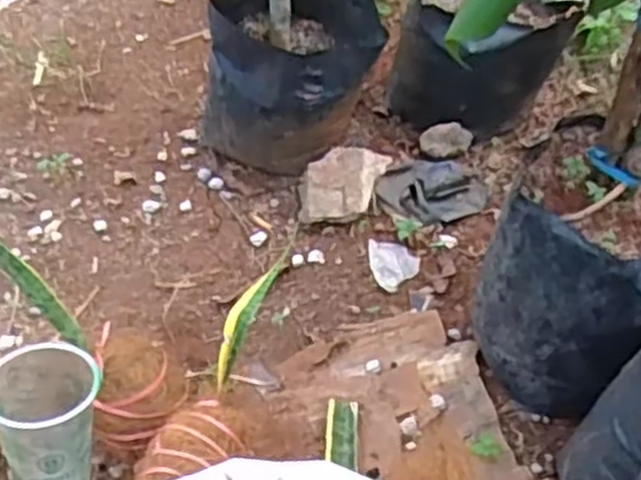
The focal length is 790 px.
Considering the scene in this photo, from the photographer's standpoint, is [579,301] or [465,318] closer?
[579,301]

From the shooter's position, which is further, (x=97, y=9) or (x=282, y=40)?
(x=97, y=9)

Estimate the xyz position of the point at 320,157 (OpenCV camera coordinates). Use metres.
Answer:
(0.000, -0.101, 0.982)

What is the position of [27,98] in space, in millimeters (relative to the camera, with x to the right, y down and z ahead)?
(-398, -192, 1065)

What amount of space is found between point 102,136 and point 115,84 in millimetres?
106

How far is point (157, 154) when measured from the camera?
1014 millimetres

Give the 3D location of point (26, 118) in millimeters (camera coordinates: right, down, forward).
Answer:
(-388, -161, 1035)

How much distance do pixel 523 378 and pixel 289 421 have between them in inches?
9.03

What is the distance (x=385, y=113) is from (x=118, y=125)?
0.360 m

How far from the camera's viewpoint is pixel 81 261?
0.898 metres

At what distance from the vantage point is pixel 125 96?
108.6 centimetres

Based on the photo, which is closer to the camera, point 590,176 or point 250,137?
point 590,176

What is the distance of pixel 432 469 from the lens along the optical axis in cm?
63.4

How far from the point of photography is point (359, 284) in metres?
0.895

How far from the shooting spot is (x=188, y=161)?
1.008 metres

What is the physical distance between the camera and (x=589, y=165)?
723 millimetres

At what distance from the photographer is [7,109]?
1043 mm

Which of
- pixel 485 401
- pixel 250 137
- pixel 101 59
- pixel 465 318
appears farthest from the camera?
pixel 101 59

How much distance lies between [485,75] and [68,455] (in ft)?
2.148

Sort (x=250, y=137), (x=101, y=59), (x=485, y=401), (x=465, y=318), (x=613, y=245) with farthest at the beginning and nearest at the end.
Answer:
(x=101, y=59)
(x=250, y=137)
(x=465, y=318)
(x=485, y=401)
(x=613, y=245)

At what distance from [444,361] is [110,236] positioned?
411 millimetres

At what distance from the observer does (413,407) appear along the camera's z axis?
77.4cm

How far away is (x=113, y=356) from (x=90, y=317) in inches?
5.90
